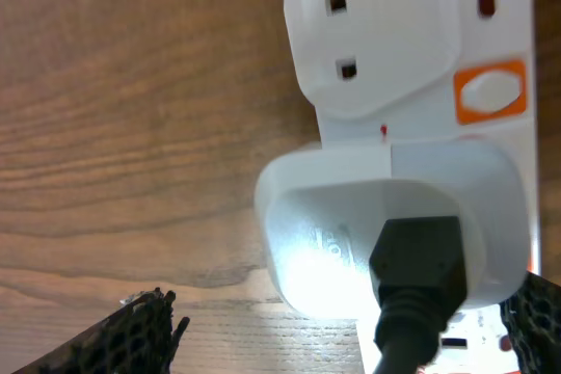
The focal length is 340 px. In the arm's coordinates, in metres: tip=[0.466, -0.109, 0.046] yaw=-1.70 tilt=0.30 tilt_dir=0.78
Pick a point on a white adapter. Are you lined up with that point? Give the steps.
White adapter: pixel (415, 67)
Where the gripper would land: (322, 309)
Offset right in the image ≈ 0.021 m
Offset up in the image ≈ 0.066 m
Image right, in the arm's axes = (cos(yaw), sin(yaw)) = (cos(-1.70), sin(-1.70)) = (-0.129, -0.992)
Image up, in the arm's axes = (-sin(yaw), cos(yaw)) = (0.992, -0.129)
Move = offset right × image right + offset up × image up = 0.021 × (-0.129, -0.992) + 0.066 × (0.992, -0.129) = (0.063, -0.029) m
Target = tip + move = (0.466, -0.109) + (0.063, -0.029) = (0.529, -0.138) m
Length of the move = √(0.063² + (-0.029)²) = 0.069 m
Lined up (within 0.02 m)? 0.069 ≥ 0.02, so no
